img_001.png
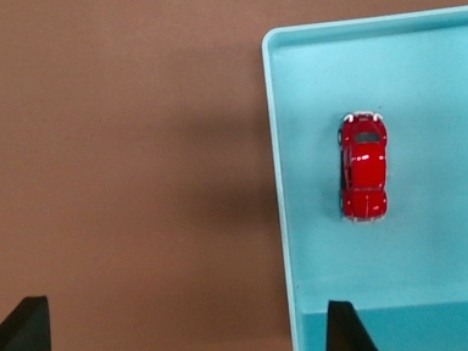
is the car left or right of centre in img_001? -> right
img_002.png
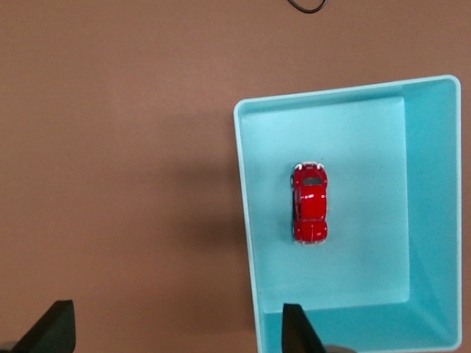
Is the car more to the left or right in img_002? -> right
